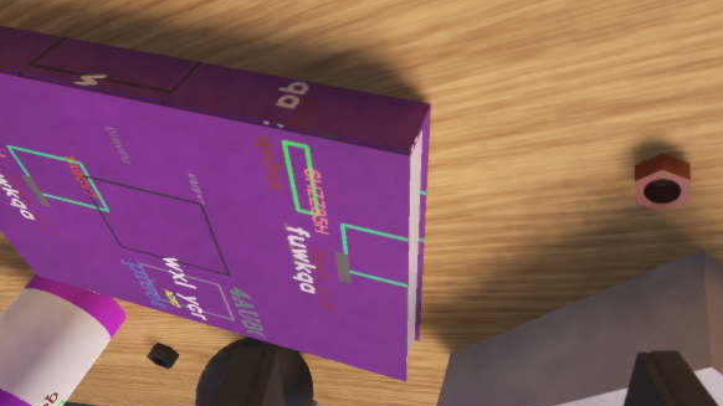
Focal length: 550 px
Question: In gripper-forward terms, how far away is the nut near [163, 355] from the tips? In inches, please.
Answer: Roughly 7.5 inches.

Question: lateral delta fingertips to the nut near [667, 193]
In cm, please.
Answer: Right 6.1 centimetres.

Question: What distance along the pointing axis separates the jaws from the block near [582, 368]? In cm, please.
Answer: Roughly 6.0 centimetres.

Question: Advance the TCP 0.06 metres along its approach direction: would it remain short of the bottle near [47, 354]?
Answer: Yes.

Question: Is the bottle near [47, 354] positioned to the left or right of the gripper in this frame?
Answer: Left.

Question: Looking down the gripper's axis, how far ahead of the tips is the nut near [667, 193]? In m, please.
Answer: Roughly 0.062 metres.

